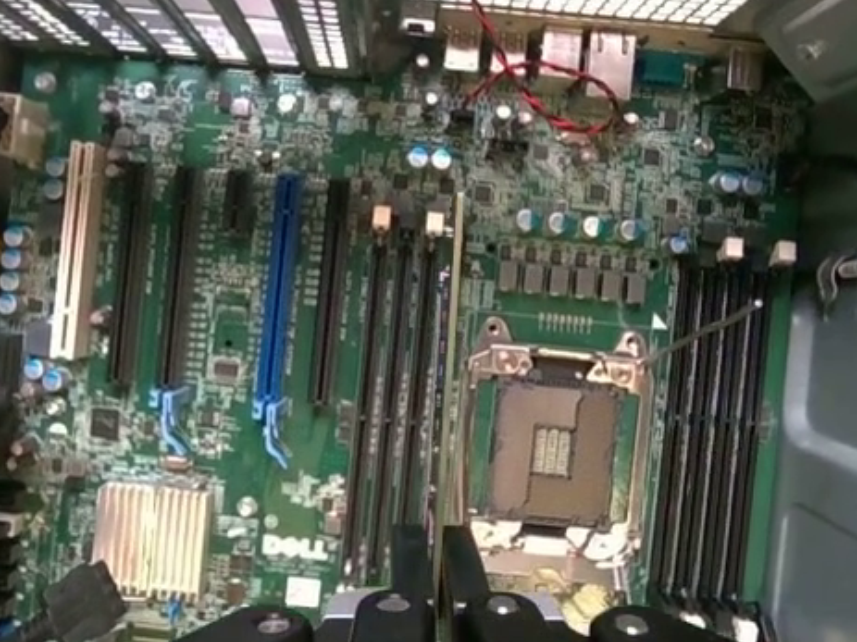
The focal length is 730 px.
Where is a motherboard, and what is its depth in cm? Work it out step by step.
Pixel: (315, 313)
Edges: (25, 383), (782, 372)
Size in the image = sqrt((782 - 25)^2 + (383 - 372)^2) = 757 px
Real size: about 30.6 cm
Depth = focal length * real size / size in the image = 730 * 30.6 / 757 = 29.5 cm
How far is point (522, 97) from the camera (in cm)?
29.6
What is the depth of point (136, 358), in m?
0.298
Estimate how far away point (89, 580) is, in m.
0.252
